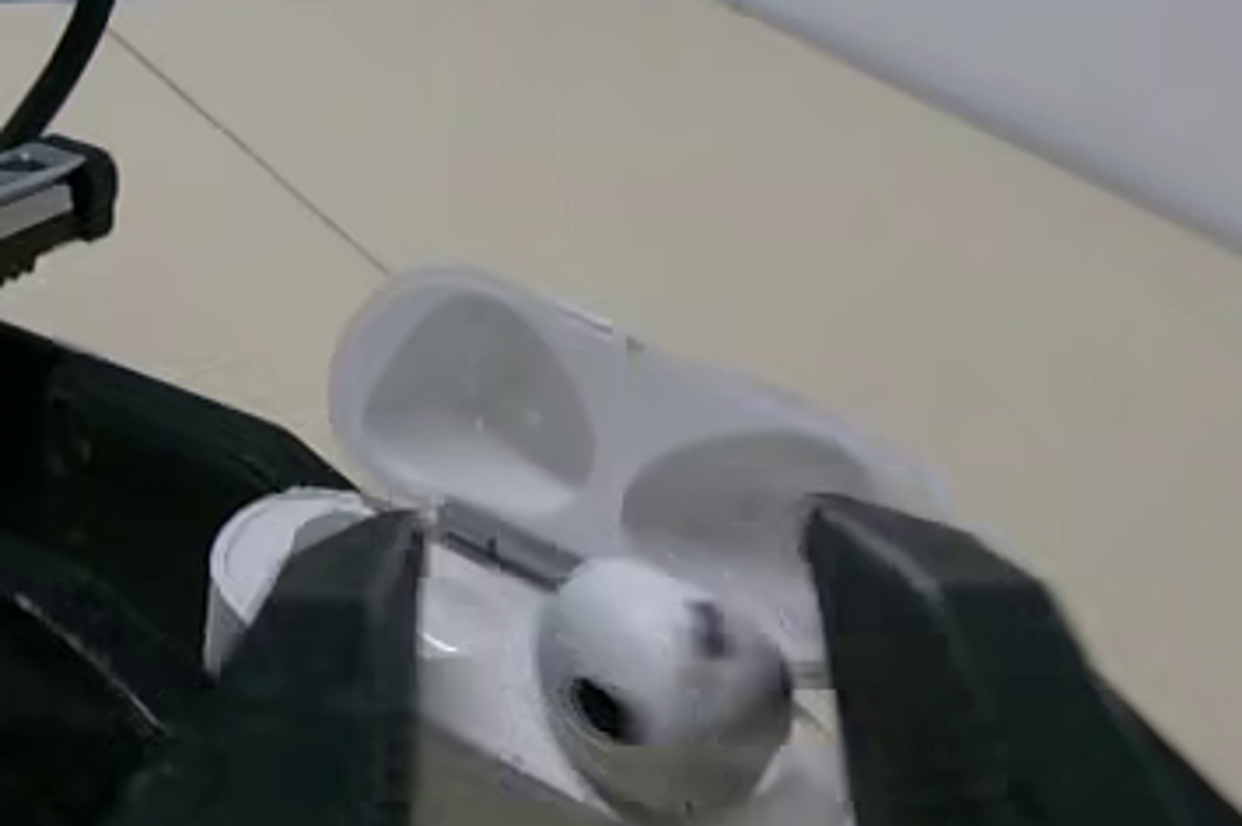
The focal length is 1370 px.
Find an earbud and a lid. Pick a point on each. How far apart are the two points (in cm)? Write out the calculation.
Earbud: pixel (666, 691), depth: about 8.6 cm
Lid: pixel (481, 393), depth: about 12.8 cm
Gap across the image: about 2.3 cm
Depth gap = 12.8 - 8.6 = 4.2 cm
Straight-line distance = sqrt(gap across the image^2 + depth gap^2) = sqrt(2.3^2 + 4.2^2) = 4.8 cm
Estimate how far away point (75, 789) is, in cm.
9.3
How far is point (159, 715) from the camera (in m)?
0.09
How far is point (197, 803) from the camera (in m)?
0.06
